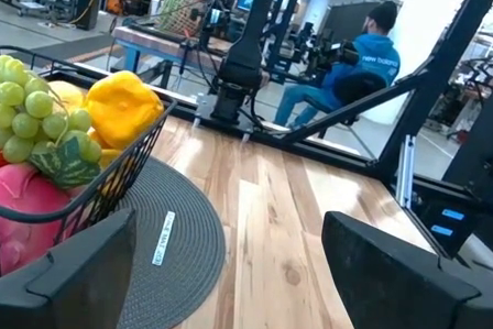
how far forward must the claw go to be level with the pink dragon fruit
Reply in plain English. The fingertips would draw level with the pink dragon fruit after a forward move of 12.9 cm.
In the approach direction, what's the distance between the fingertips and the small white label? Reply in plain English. For the fingertips to be even with the small white label, the arm must advance 22.0 cm.
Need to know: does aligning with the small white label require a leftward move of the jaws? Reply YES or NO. YES.
